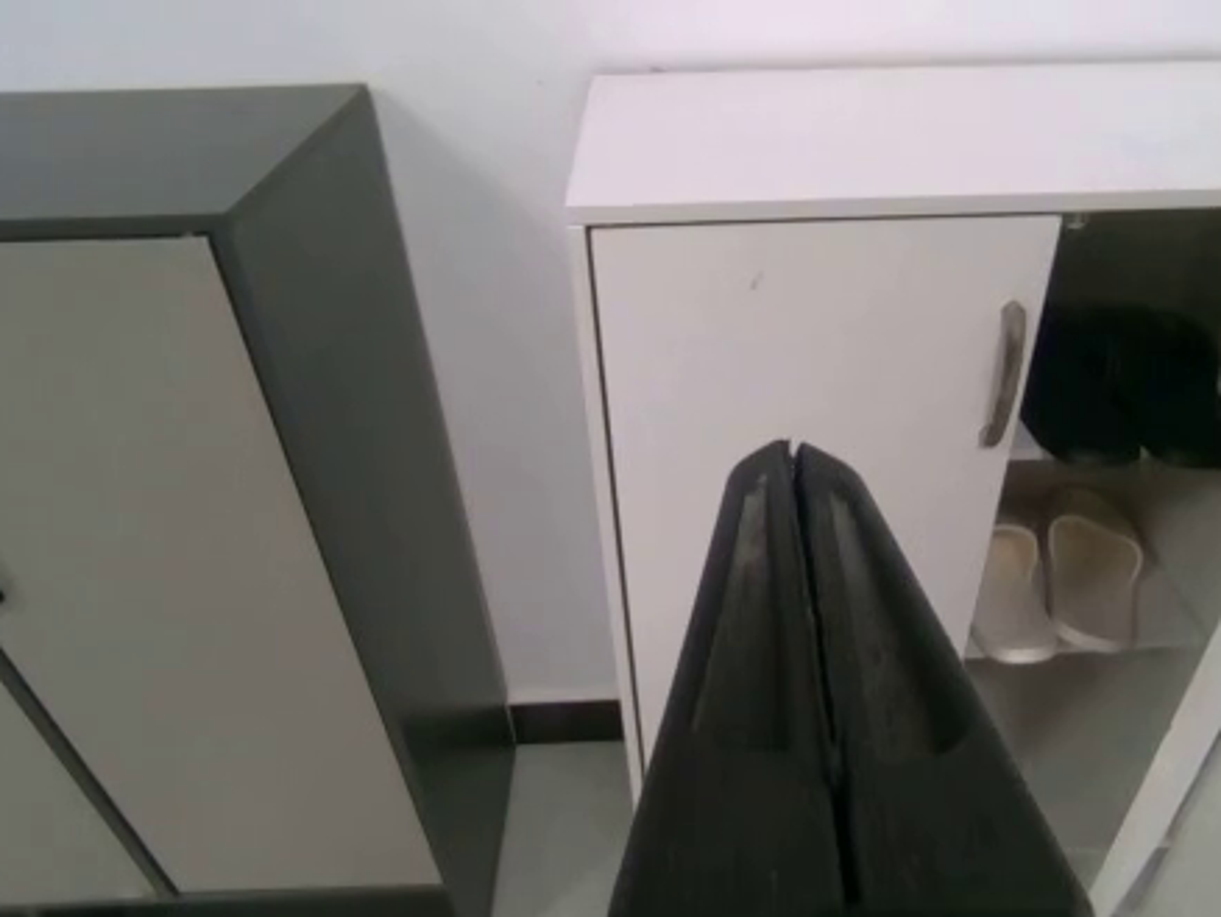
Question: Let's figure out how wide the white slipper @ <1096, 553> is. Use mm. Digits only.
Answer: 83

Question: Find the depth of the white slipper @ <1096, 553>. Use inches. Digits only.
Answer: 33.3

